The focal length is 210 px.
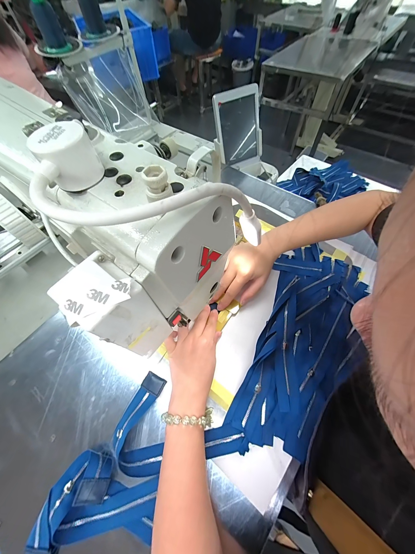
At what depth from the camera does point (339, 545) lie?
163 millimetres

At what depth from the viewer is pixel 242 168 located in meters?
0.726

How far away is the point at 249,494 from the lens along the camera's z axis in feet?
0.879

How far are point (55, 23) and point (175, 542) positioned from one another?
3.455 ft

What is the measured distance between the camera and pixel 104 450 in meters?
0.294

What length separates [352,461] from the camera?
21.9 centimetres

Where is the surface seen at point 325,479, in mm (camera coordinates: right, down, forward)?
(127, 219, 224)

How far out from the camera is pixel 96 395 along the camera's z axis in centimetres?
32.6

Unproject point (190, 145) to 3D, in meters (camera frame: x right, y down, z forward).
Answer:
(-0.080, -0.600, 0.949)

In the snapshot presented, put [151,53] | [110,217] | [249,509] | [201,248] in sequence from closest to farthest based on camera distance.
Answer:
[110,217] → [201,248] → [249,509] → [151,53]

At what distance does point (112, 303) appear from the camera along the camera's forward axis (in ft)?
0.431

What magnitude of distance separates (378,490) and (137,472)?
0.878ft

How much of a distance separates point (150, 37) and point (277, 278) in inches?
57.82

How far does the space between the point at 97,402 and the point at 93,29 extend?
3.308 ft

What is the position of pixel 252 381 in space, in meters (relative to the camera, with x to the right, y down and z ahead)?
(0.067, 0.156, 0.309)

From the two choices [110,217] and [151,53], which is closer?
[110,217]

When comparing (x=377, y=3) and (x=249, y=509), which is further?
(x=377, y=3)

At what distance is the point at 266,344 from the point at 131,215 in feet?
0.947

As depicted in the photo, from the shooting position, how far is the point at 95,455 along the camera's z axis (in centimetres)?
27.6

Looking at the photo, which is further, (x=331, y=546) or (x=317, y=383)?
(x=317, y=383)

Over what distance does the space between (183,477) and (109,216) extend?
0.926 feet

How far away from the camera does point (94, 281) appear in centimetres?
13.5

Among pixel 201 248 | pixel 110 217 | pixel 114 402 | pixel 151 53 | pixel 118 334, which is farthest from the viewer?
pixel 151 53
